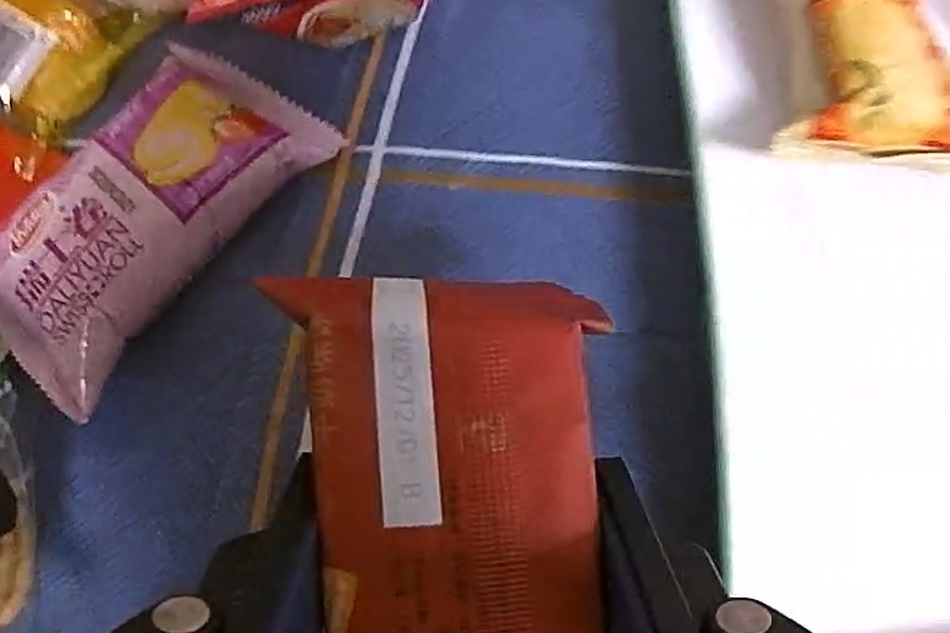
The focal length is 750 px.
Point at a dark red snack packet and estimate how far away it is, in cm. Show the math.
Pixel: (459, 491)
Endpoints: (314, 504), (596, 503)
Size in the image = sqrt((596 - 314)**2 + (504 - 503)**2) = 282 px
True size ~ 3.9 cm
Depth = focal length * true size / size in the image = 750 * 3.9 / 282 = 10.4 cm
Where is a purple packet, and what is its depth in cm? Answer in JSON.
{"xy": [147, 224], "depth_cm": 17.9}
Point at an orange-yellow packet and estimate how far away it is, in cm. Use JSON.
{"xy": [867, 28], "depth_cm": 15.2}
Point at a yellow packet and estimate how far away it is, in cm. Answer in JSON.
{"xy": [22, 38], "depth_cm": 20.8}
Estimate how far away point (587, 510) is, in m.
0.100
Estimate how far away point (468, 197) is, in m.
0.199
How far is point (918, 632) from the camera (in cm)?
13.4
